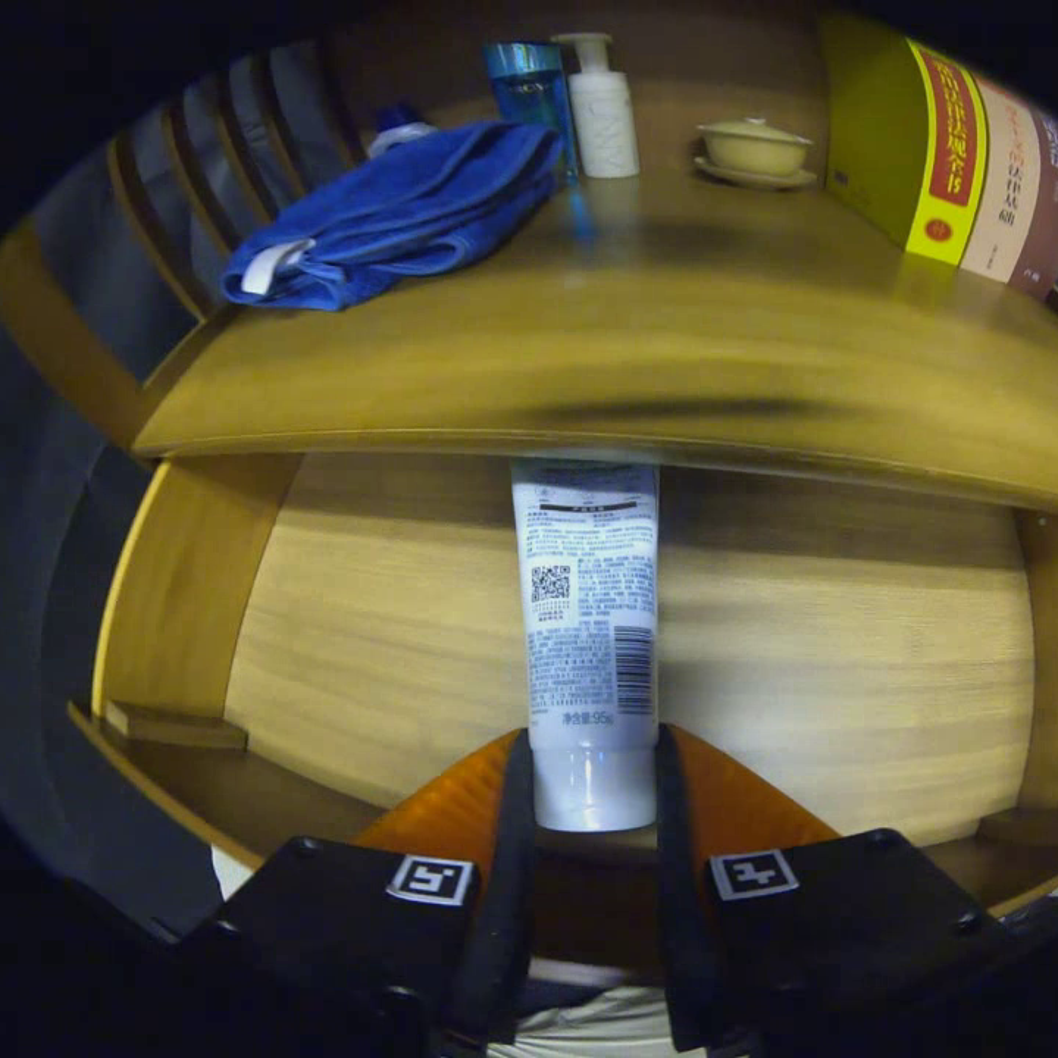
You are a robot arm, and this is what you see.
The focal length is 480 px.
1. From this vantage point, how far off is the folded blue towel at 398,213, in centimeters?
15.3 cm.
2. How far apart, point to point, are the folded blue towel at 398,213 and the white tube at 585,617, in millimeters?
218 mm.
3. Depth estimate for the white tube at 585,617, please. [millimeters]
135 mm.
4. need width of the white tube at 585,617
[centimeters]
3.7 cm.
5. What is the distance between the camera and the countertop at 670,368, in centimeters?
14.4 cm.
